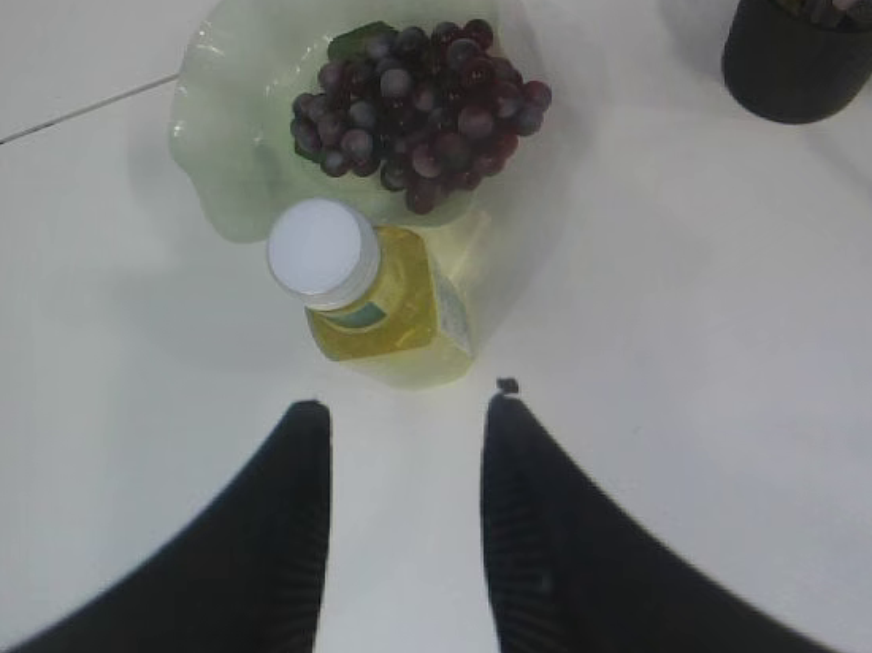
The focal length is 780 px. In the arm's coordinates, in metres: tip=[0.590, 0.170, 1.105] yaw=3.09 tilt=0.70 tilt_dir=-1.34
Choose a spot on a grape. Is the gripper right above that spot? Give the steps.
Grape: at (476, 122)
Spot straight below the gripper: (537, 487)
Offset right in the picture ≈ -0.017 m
Offset up in the picture ≈ 0.179 m
Picture right, in the arm's axes = (cos(yaw), sin(yaw)) = (cos(3.09), sin(3.09)) = (-0.999, 0.052)
Picture up, in the arm's axes = (-sin(yaw), cos(yaw)) = (-0.052, -0.999)
Move = offset right × picture right + offset up × picture up = -0.017 × (-0.999, 0.052) + 0.179 × (-0.052, -0.999) = (0.008, -0.180) m
New position = tip + move = (0.590, 0.170) + (0.008, -0.180) = (0.598, -0.010) m
Length of the move = √(0.008² + (-0.180)²) = 0.180 m
Lined up (within 0.02 m)? 0.180 ≥ 0.02, so no
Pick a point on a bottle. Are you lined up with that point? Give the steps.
Bottle: at (384, 313)
Spot straight below the gripper: (537, 487)
Offset right in the picture ≈ -0.053 m
Offset up in the picture ≈ 0.069 m
Picture right, in the arm's axes = (cos(yaw), sin(yaw)) = (cos(3.09), sin(3.09)) = (-0.999, 0.052)
Picture up, in the arm's axes = (-sin(yaw), cos(yaw)) = (-0.052, -0.999)
Move = offset right × picture right + offset up × picture up = -0.053 × (-0.999, 0.052) + 0.069 × (-0.052, -0.999) = (0.049, -0.072) m
New position = tip + move = (0.590, 0.170) + (0.049, -0.072) = (0.639, 0.098) m
Length of the move = √(0.049² + (-0.072)²) = 0.087 m
Lined up (within 0.02 m)? 0.087 ≥ 0.02, so no
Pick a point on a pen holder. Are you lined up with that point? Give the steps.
Pen holder: at (793, 72)
Spot straight below the gripper: (537, 487)
Offset right in the picture ≈ 0.144 m
Offset up in the picture ≈ 0.211 m
Picture right, in the arm's axes = (cos(yaw), sin(yaw)) = (cos(3.09), sin(3.09)) = (-0.999, 0.052)
Picture up, in the arm's axes = (-sin(yaw), cos(yaw)) = (-0.052, -0.999)
Move = offset right × picture right + offset up × picture up = 0.144 × (-0.999, 0.052) + 0.211 × (-0.052, -0.999) = (-0.155, -0.203) m
New position = tip + move = (0.590, 0.170) + (-0.155, -0.203) = (0.435, -0.033) m
Length of the move = √((-0.155)² + (-0.203)²) = 0.255 m
Lined up (within 0.02 m)? 0.255 ≥ 0.02, so no
